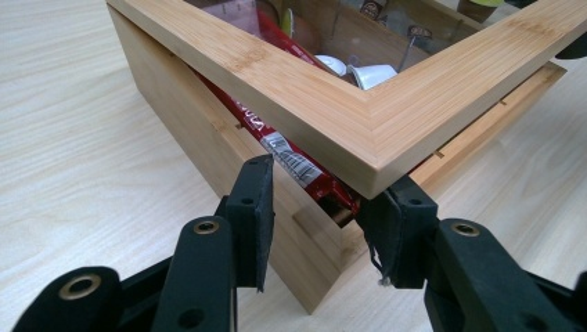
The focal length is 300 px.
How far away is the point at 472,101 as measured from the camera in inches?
3.47

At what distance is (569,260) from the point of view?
0.20 metres

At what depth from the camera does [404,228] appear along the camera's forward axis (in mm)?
75

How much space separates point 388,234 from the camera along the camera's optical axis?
0.08 meters

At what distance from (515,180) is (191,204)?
0.25m

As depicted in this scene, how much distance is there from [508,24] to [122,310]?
0.638ft

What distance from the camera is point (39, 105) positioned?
237 mm

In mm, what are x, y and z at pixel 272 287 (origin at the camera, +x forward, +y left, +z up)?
(172, 12, -69)

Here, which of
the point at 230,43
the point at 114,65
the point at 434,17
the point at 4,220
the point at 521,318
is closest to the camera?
the point at 521,318

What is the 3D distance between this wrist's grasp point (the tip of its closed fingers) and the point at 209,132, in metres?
0.07

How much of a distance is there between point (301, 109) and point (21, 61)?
1.042ft

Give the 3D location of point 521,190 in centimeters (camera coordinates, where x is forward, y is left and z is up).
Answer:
(23.3, -17.8, -1.9)

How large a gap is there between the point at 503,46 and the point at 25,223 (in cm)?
26.7

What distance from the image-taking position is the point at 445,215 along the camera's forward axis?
21.3 centimetres

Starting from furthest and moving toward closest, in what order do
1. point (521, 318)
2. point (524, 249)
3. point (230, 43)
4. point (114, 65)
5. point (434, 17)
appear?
1. point (114, 65)
2. point (434, 17)
3. point (524, 249)
4. point (230, 43)
5. point (521, 318)

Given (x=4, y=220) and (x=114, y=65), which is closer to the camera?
(x=4, y=220)

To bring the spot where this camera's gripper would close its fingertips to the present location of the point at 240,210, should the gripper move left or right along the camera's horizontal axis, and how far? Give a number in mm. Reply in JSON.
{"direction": "left", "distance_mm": 23}

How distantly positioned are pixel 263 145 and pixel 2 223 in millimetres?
168

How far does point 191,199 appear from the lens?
201 mm

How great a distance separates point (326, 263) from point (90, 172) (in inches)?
7.10

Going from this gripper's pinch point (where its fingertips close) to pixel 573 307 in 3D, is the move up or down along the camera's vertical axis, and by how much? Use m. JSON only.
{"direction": "down", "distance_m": 0.020}

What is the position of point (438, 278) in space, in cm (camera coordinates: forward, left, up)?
(7.1, -3.4, -2.7)

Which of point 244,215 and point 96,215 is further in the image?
point 96,215

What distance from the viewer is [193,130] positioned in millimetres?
176

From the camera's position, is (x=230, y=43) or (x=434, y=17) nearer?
(x=230, y=43)

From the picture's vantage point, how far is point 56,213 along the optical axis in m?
0.18

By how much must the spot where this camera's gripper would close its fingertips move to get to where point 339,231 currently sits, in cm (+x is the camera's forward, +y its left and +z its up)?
(0.2, -0.8, -1.8)
